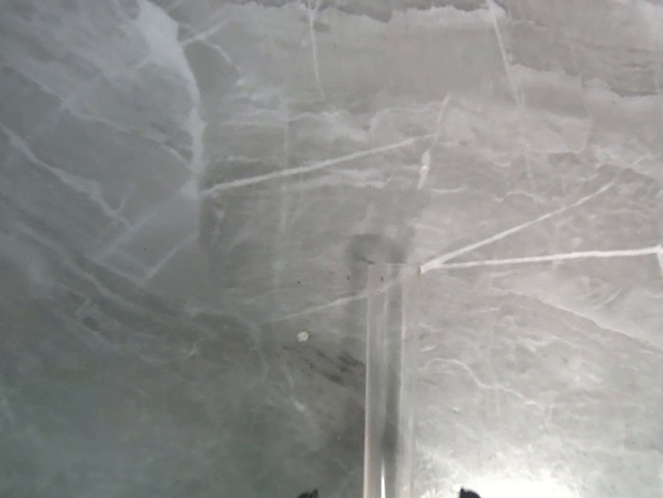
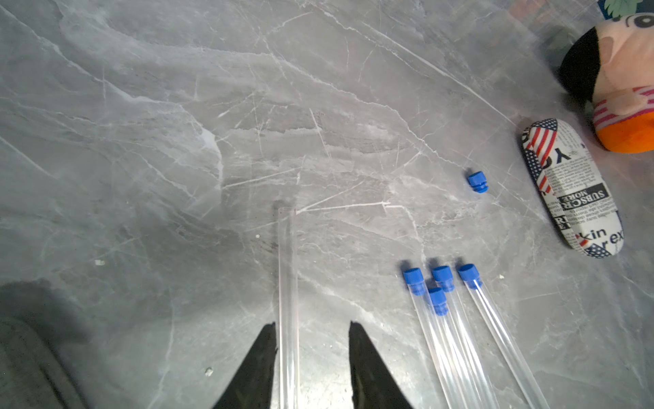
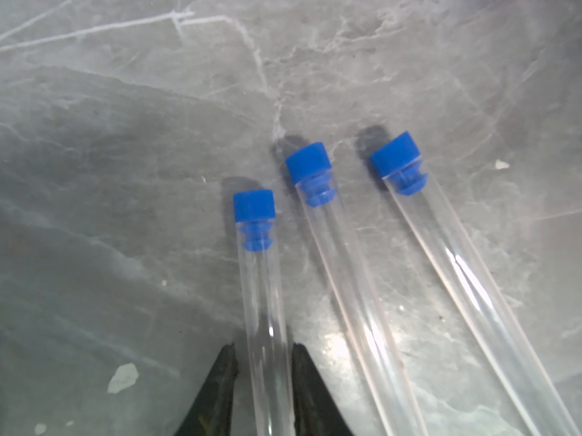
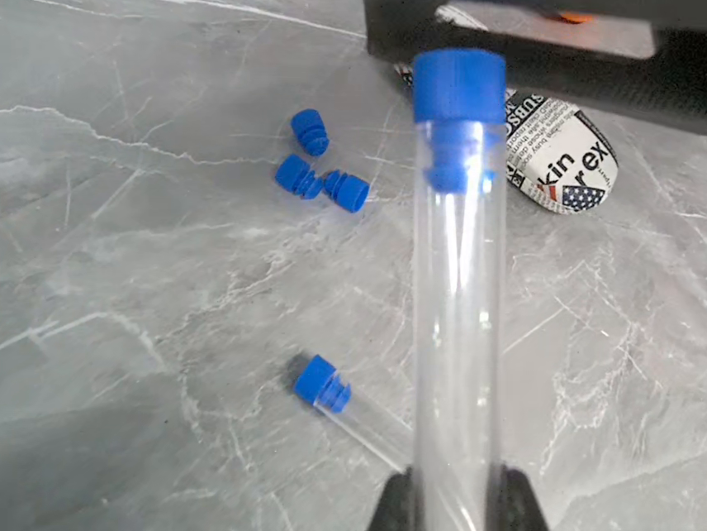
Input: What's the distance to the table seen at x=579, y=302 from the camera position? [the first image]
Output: Around 11.4 centimeters.
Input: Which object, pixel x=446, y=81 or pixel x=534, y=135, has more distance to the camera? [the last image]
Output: Pixel x=534, y=135.
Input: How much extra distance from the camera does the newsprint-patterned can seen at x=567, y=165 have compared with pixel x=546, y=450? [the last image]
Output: Around 3.7 centimeters.
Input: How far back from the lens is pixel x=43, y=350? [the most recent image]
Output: Around 23.7 centimeters.
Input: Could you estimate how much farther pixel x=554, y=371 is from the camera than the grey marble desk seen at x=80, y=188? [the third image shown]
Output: Around 2.2 centimeters.
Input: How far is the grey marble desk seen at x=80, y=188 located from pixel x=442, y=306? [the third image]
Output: Around 15.1 centimeters.
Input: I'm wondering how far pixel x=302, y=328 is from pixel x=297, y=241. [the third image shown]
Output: Around 3.2 centimeters.
